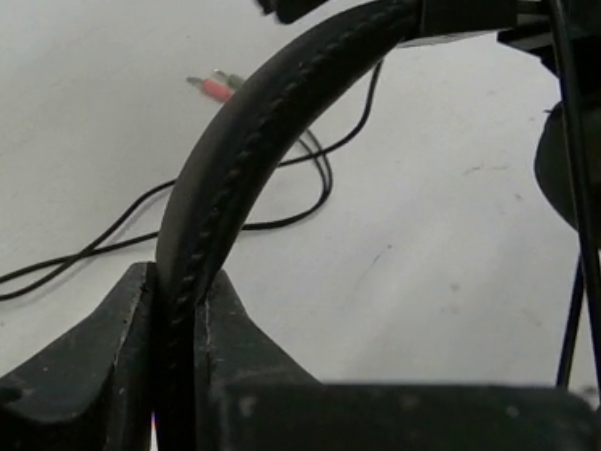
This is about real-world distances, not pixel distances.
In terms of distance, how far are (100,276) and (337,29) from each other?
28.0cm

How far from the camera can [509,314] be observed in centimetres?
42.7

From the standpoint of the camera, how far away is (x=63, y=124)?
1.355 feet

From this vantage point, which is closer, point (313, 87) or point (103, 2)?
point (313, 87)

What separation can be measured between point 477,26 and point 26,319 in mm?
294

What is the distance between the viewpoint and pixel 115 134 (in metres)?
0.420

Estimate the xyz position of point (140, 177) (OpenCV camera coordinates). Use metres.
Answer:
(-0.106, -0.032, 0.408)

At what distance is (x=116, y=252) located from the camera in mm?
375

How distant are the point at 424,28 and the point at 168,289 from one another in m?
0.072

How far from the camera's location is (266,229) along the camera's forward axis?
0.413 m

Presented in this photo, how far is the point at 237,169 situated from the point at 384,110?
394 mm

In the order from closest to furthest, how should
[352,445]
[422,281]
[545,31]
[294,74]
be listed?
[352,445] → [294,74] → [545,31] → [422,281]

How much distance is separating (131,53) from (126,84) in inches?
1.24

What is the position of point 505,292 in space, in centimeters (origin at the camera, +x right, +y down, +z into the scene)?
(13.1, 4.3, 43.6)

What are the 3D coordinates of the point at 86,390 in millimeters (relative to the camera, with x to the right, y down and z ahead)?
(-26, 20, 74)

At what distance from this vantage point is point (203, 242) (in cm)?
11.5

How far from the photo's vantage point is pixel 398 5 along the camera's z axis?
0.411 feet

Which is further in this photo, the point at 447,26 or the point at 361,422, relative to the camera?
the point at 447,26

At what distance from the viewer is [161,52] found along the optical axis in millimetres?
470

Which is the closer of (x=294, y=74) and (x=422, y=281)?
(x=294, y=74)

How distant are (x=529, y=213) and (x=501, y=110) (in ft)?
0.320

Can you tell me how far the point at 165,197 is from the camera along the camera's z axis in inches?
15.94

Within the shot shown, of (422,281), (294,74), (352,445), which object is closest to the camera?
(352,445)
